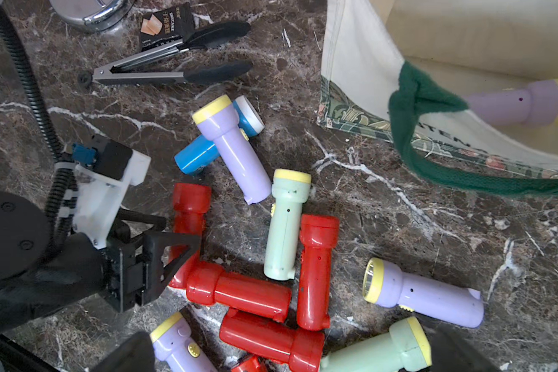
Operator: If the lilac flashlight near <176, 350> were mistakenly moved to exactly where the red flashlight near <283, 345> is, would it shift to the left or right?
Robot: right
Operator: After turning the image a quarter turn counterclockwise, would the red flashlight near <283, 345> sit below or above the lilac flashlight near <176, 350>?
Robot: above
